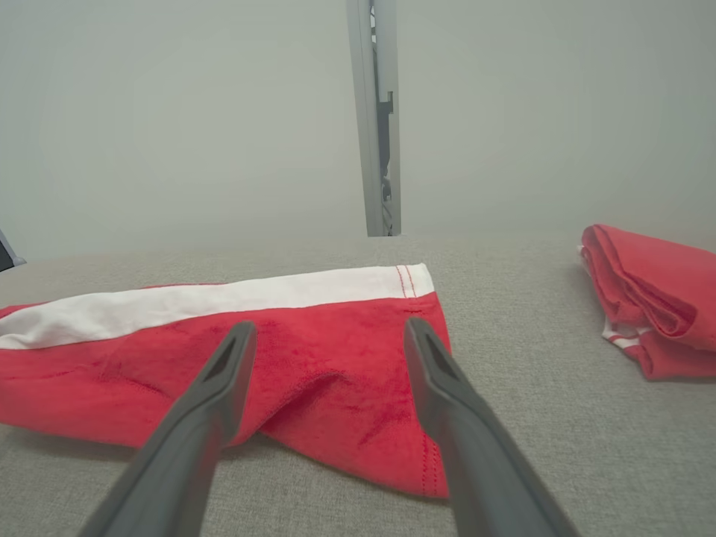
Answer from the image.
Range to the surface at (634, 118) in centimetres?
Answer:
62.9
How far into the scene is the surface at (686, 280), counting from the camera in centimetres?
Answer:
24.3
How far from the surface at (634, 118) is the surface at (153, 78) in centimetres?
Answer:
83.2
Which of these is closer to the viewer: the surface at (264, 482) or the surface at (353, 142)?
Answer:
surface at (264, 482)
